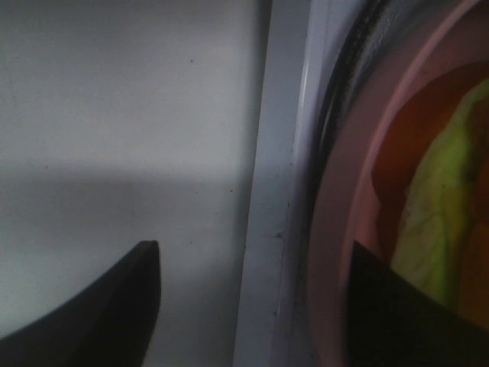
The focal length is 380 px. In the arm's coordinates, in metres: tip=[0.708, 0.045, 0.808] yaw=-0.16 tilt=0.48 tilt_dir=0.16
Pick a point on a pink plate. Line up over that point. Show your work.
Pink plate: pixel (341, 230)
Where the gripper would land: (181, 209)
Offset right in the picture ≈ 0.024 m
Offset up in the picture ≈ 0.014 m (measured in the arm's xy plane; from this camera angle, the point appears below the landing spot)
Picture right, in the arm's axes = (cos(yaw), sin(yaw)) = (cos(-0.16), sin(-0.16)) = (0.987, -0.159)
Picture up, in the arm's axes = (-sin(yaw), cos(yaw)) = (0.159, 0.987)
Move = offset right · picture right + offset up · picture up = 0.024 · (0.987, -0.159) + 0.014 · (0.159, 0.987) = (0.026, 0.010) m
Target = tip + move = (0.708, 0.045) + (0.026, 0.010) = (0.734, 0.055) m
Distance to move = √(0.026² + 0.010²) = 0.028 m
Lined up to begin with (within 0.02 m)? 0.028 ≥ 0.02, so no
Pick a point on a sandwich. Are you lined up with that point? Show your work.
Sandwich: pixel (437, 230)
Where the gripper would land: (181, 209)
Offset right in the picture ≈ 0.069 m
Offset up in the picture ≈ 0.006 m (measured in the arm's xy plane; from this camera angle, the point appears below the landing spot)
Picture right, in the arm's axes = (cos(yaw), sin(yaw)) = (cos(-0.16), sin(-0.16)) = (0.987, -0.159)
Picture up, in the arm's axes = (-sin(yaw), cos(yaw)) = (0.159, 0.987)
Move = offset right · picture right + offset up · picture up = 0.069 · (0.987, -0.159) + 0.006 · (0.159, 0.987) = (0.069, -0.005) m
Target = tip + move = (0.708, 0.045) + (0.069, -0.005) = (0.777, 0.040) m
Distance to move = √(0.069² + (-0.005)²) = 0.069 m
Lined up (within 0.02 m)? 0.069 ≥ 0.02, so no
